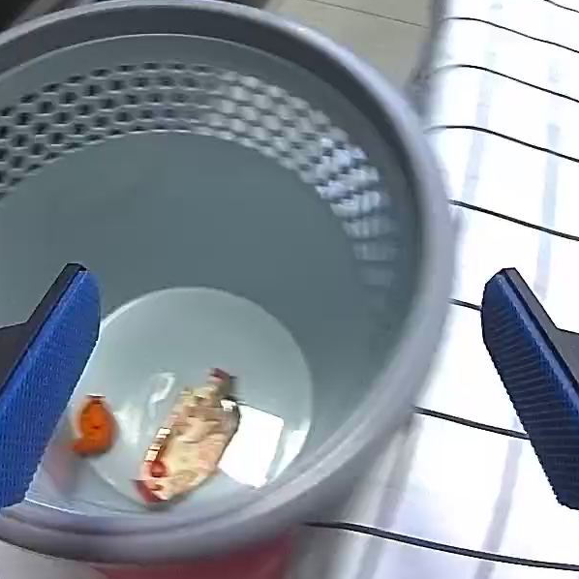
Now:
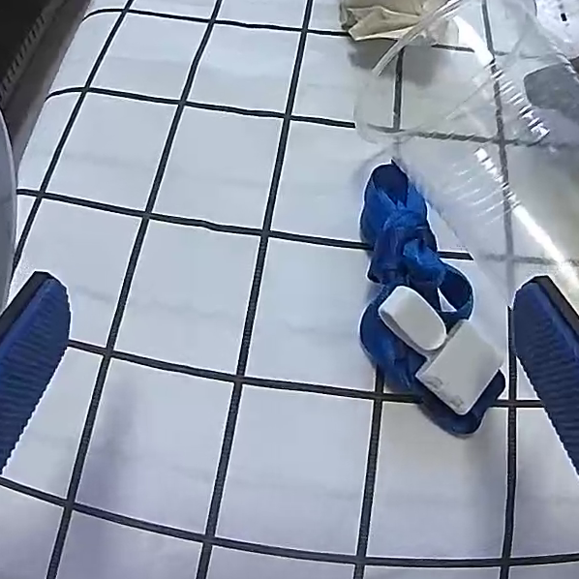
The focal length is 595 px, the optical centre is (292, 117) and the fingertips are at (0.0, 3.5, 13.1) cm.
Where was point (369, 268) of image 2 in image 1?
out of view
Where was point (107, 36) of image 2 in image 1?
[479, 88]
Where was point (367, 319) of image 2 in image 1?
out of view
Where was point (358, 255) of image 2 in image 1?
out of view
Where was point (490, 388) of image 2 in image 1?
out of view
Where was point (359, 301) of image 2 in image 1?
out of view
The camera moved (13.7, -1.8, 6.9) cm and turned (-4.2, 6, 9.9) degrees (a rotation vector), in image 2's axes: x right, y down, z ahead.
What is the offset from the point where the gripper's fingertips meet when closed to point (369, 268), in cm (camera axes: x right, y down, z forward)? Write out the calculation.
Same point in image 1: out of view, so can't triangulate
Depth by eye ~ 15.9 cm
Right of the camera ~ 2.1 cm
Down from the camera ~ 4.2 cm
From the fingertips = (right, down, depth) - fingertips = (2.1, 4.2, 15.9) - (0.0, 3.5, 13.1) = (2.1, 0.7, 2.8) cm
Between the fingers? no
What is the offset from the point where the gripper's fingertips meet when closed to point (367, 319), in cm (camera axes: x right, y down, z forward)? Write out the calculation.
Same point in image 1: out of view, so can't triangulate
Depth by eye ~ 15.4 cm
Right of the camera ~ 2.0 cm
Down from the camera ~ 5.5 cm
From the fingertips = (right, down, depth) - fingertips = (2.0, 5.5, 15.4) - (0.0, 3.5, 13.1) = (2.0, 2.0, 2.3) cm
Between the fingers? no
